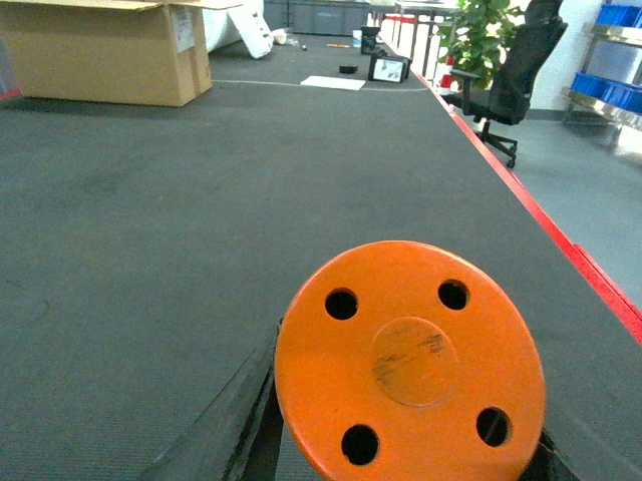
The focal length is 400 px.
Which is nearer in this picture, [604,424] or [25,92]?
[604,424]

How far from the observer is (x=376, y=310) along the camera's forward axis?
7.1cm

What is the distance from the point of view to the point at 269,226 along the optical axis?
605 mm

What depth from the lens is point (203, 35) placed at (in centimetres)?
121.2

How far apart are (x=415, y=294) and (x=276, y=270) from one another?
449 mm

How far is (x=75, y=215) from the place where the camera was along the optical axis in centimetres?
60.5

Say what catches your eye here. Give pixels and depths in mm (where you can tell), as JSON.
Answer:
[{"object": "blue crates", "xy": [610, 91]}, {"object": "orange cap", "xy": [410, 364], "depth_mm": 69}]

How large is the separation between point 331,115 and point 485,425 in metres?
1.111

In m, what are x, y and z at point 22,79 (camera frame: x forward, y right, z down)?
(1.091, -0.830, -0.463)

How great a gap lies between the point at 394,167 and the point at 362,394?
0.800 metres

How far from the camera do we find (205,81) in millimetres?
1254

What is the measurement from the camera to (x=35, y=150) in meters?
0.815

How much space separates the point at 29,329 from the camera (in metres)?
0.410

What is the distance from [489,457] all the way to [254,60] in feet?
6.308

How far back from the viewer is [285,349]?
0.071 metres

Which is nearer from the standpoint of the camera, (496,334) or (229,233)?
(496,334)

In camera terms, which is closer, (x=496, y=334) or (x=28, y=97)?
(x=496, y=334)

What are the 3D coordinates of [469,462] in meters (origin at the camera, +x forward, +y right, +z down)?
(0.064, 0.022, 0.034)
